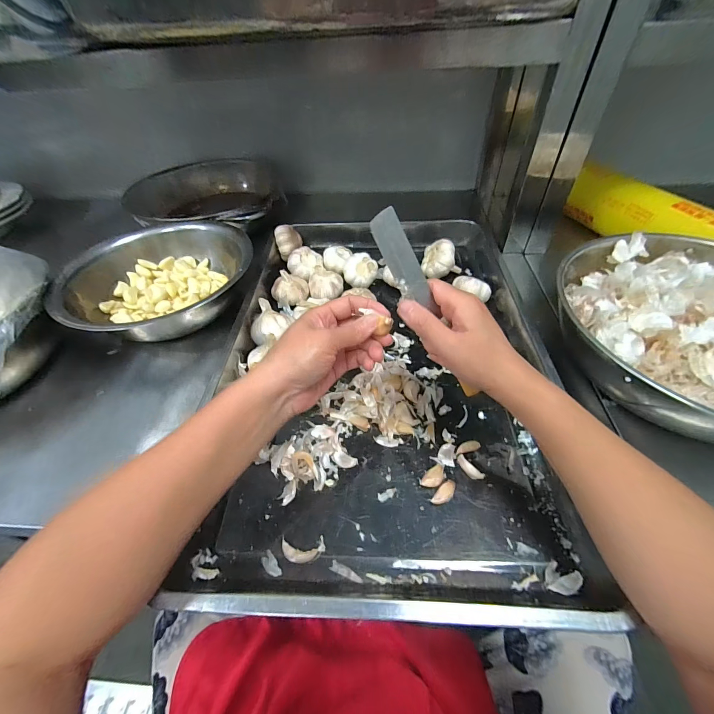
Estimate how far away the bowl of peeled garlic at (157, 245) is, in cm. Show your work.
Edges: (45, 298), (250, 266)
Real size ≈ 32.5 cm
Size in the image = √((250 - 45)² + (298 - 266)²) = 207 px
Focal length ≈ 320 px
Distance from the camera = focal length × real size / size in the image = 320 × 32.5 / 207 = 50.2 cm
